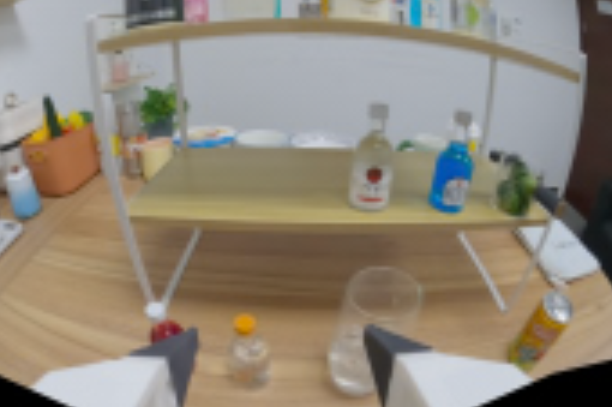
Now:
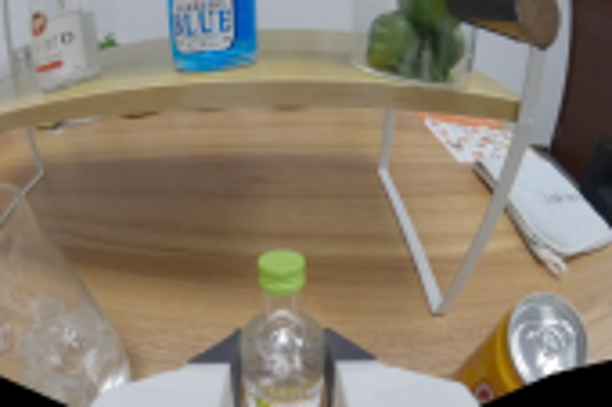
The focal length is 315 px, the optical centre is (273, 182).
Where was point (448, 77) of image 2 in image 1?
[526, 214]
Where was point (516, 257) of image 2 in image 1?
[541, 283]
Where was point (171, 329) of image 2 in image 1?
hidden
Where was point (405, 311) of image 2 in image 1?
[489, 313]
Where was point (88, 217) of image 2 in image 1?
[280, 273]
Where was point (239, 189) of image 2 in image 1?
[382, 250]
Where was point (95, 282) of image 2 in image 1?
[319, 318]
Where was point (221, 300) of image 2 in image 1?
[404, 317]
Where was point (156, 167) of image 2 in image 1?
[311, 233]
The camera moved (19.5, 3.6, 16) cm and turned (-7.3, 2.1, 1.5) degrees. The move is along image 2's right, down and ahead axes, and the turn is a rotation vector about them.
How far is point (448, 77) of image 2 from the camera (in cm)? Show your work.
In image 1: (526, 214)
Lens distortion: too large to triangulate
Depth by eye ~ 10.7 cm
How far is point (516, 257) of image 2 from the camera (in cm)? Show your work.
In image 1: (541, 283)
Lens distortion: too large to triangulate
Depth by eye ~ 22.5 cm
